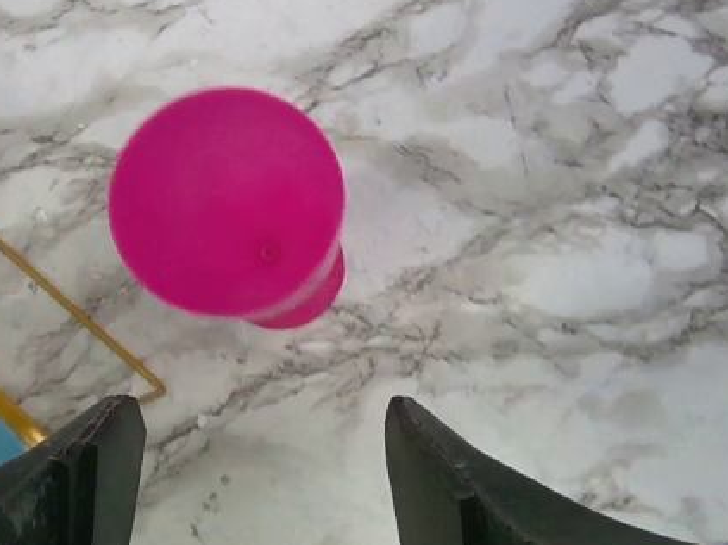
[request] How far from the tips of my gripper is the pink bowl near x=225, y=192? Use cm. Answer in JSON.
[reply] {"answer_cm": 13.0}
